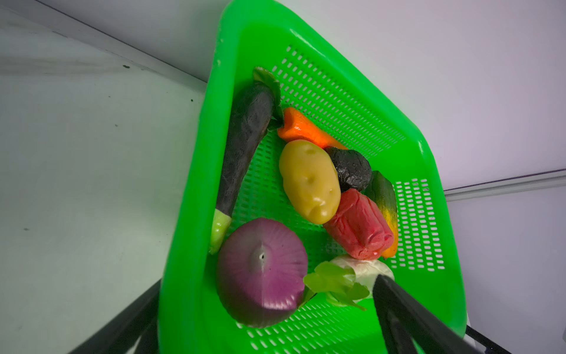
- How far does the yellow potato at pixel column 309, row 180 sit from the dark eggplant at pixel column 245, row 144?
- 83 millimeters
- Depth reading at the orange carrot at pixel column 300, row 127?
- 239 millimeters
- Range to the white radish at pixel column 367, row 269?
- 237 millimeters
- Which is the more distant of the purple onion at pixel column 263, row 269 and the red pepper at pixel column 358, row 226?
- the red pepper
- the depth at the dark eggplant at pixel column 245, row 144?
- 171 millimeters
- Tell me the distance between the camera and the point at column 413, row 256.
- 318 millimeters
